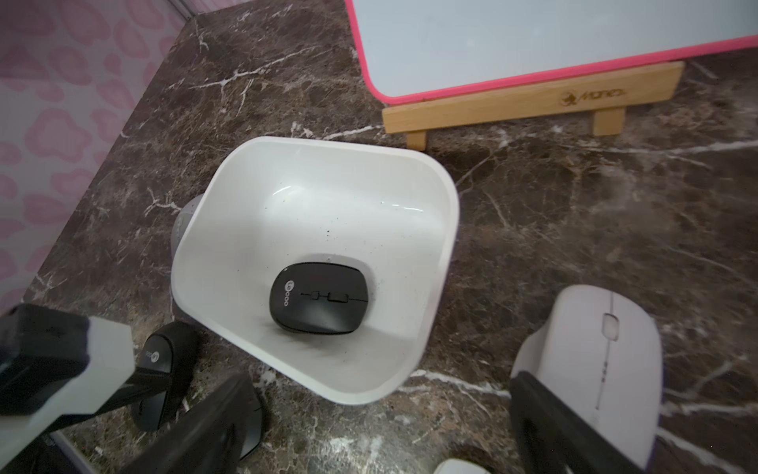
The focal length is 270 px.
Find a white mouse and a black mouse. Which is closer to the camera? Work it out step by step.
White mouse: at (593, 352), depth ≈ 15.3 cm
Black mouse: at (319, 293), depth ≈ 22.9 cm
Depths: 15.3 < 22.9
Closer: white mouse
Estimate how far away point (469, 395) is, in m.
0.192
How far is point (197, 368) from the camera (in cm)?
28.3
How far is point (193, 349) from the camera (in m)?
0.281
